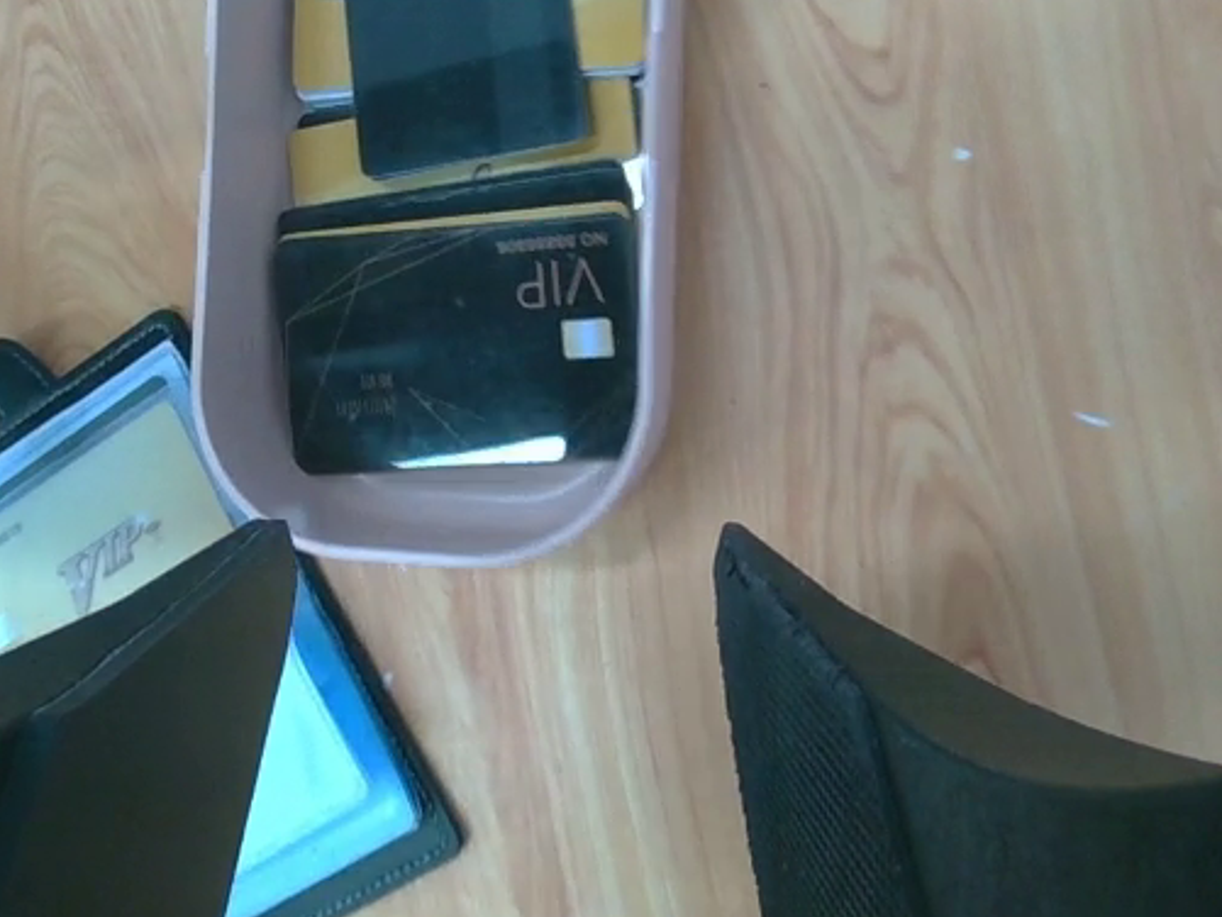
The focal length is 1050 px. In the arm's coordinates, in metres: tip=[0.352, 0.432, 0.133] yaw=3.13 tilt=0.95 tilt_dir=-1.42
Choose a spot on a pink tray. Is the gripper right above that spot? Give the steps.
Pink tray: pixel (496, 515)
Going straight down, the gripper lands at: (574, 523)
Offset right in the picture ≈ -0.020 m
Offset up in the picture ≈ 0.001 m
Picture right, in the arm's axes = (cos(yaw), sin(yaw)) = (cos(3.13), sin(3.13)) = (-1.000, 0.012)
Picture up, in the arm's axes = (-sin(yaw), cos(yaw)) = (-0.012, -1.000)
Move = offset right · picture right + offset up · picture up = -0.020 · (-1.000, 0.012) + 0.001 · (-0.012, -1.000) = (0.020, -0.001) m
Goal = tip + move = (0.352, 0.432) + (0.020, -0.001) = (0.372, 0.431) m
Length of the move = √(0.020² + (-0.001)²) = 0.02002 m
Lined up (within 0.02 m)? 0.02002 ≥ 0.02, so no
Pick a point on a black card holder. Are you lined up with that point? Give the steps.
Black card holder: pixel (1, 374)
Going straight down, the gripper lands at: (574, 523)
Offset right in the picture ≈ -0.165 m
Offset up in the picture ≈ 0.037 m
Picture right, in the arm's axes = (cos(yaw), sin(yaw)) = (cos(3.13), sin(3.13)) = (-1.000, 0.012)
Picture up, in the arm's axes = (-sin(yaw), cos(yaw)) = (-0.012, -1.000)
Move = offset right · picture right + offset up · picture up = -0.165 · (-1.000, 0.012) + 0.037 · (-0.012, -1.000) = (0.165, -0.039) m
Goal = tip + move = (0.352, 0.432) + (0.165, -0.039) = (0.517, 0.393) m
Length of the move = √(0.165² + (-0.039)²) = 0.170 m
Lined up (within 0.02 m)? 0.170 ≥ 0.02, so no
